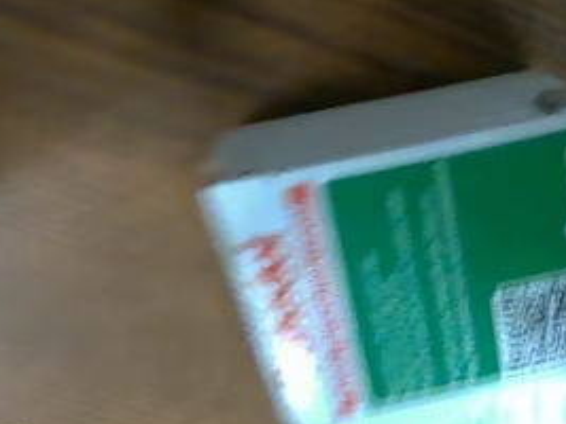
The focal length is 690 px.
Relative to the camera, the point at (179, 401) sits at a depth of 13.5 centimeters.
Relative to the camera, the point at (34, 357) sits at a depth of 13.2 centimeters.
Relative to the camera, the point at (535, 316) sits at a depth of 9.2 centimeters.
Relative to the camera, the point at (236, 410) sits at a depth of 13.5 centimeters.
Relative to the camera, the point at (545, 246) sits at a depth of 8.9 centimeters.
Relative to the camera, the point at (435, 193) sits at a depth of 8.7 centimeters.
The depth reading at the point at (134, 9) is 10.7 centimeters.
